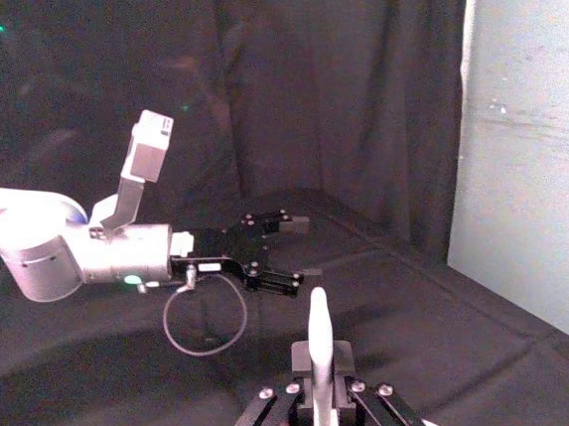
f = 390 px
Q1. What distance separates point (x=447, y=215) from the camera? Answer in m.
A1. That's 0.900 m.

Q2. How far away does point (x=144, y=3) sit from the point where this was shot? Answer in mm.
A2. About 690 mm.

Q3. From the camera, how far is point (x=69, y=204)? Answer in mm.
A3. Around 408 mm.

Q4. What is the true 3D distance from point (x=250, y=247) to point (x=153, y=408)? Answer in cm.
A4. Roughly 17.8 cm.

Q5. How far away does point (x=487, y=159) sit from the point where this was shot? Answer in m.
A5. I'd say 0.820 m.

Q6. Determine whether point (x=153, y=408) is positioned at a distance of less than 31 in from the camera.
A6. Yes

